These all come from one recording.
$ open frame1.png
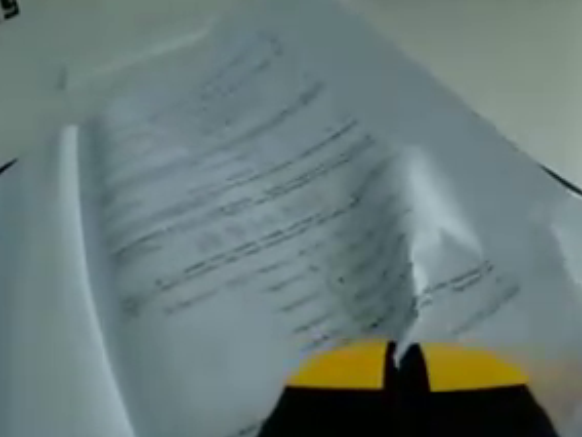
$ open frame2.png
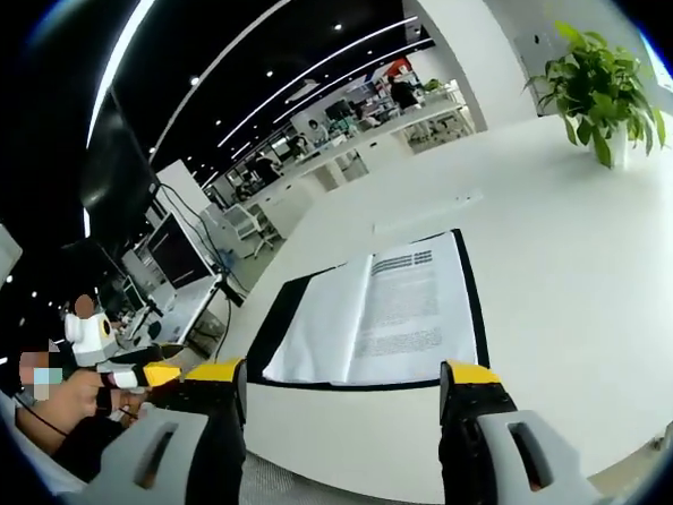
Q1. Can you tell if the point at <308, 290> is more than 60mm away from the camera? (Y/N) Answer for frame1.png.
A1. Y

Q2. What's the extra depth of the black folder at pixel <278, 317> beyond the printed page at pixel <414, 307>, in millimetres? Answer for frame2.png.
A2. About 206mm

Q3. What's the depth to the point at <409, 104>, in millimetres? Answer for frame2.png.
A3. About 3736mm

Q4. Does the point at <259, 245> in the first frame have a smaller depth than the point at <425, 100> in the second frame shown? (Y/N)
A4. Y

